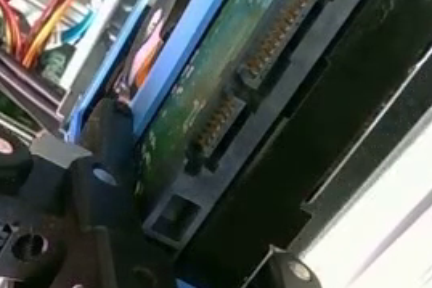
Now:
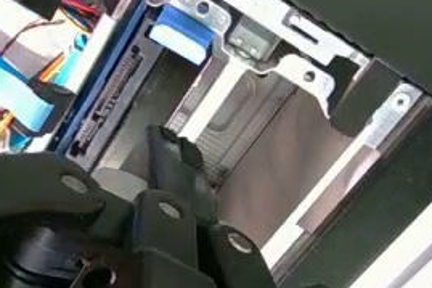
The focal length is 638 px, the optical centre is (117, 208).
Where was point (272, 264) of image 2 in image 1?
hidden
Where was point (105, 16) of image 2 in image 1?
out of view
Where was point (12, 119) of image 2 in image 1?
[64, 12]
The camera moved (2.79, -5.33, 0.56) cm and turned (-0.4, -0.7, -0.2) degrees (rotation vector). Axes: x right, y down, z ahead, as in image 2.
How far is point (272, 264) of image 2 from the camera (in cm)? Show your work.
Match in image 1: hidden, so can't triangulate
Depth by eye ~ 19.9 cm
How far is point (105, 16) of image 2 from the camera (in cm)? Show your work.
Match in image 1: out of view, so can't triangulate
Depth by eye ~ 19.0 cm
